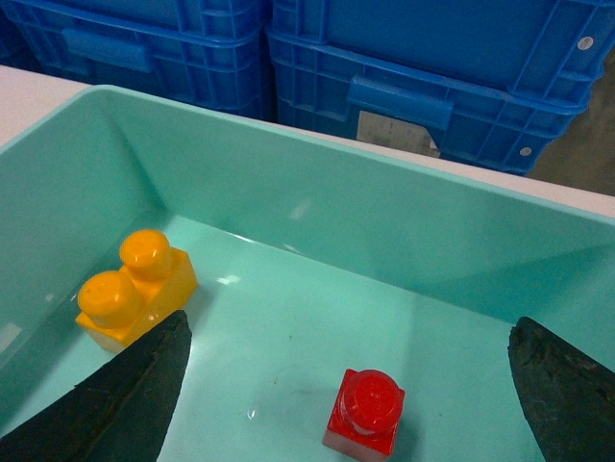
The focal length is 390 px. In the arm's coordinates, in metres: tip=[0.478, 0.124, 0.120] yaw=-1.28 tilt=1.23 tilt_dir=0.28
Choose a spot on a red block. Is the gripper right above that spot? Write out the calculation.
Red block: at (365, 412)
Where the gripper would land: (325, 430)
Error right in the image ≈ 0.016 m
Error up in the image ≈ 0.002 m
Image right, in the arm's axes = (cos(yaw), sin(yaw)) = (cos(-1.28), sin(-1.28)) = (0.287, -0.958)
Image up, in the arm's axes = (-sin(yaw), cos(yaw)) = (0.958, 0.287)
Move = error right · image right + error up · image up = 0.016 · (0.287, -0.958) + 0.002 · (0.958, 0.287) = (0.007, -0.015) m
New position = tip + move = (0.478, 0.124) + (0.007, -0.015) = (0.485, 0.109) m
Distance to move = √(0.007² + (-0.015)²) = 0.017 m
Lined up (within 0.02 m)? 0.017 < 0.02, so yes
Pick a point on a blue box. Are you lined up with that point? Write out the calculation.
Blue box: at (386, 55)
Where the gripper would land: (325, 430)
Error right in the image ≈ 0.058 m
Error up in the image ≈ 0.327 m
Image right, in the arm's axes = (cos(yaw), sin(yaw)) = (cos(-1.28), sin(-1.28)) = (0.287, -0.958)
Image up, in the arm's axes = (-sin(yaw), cos(yaw)) = (0.958, 0.287)
Move = error right · image right + error up · image up = 0.058 · (0.287, -0.958) + 0.327 · (0.958, 0.287) = (0.330, 0.038) m
New position = tip + move = (0.478, 0.124) + (0.330, 0.038) = (0.808, 0.162) m
Distance to move = √(0.330² + 0.038²) = 0.332 m
Lined up (within 0.02 m)? 0.332 ≥ 0.02, so no
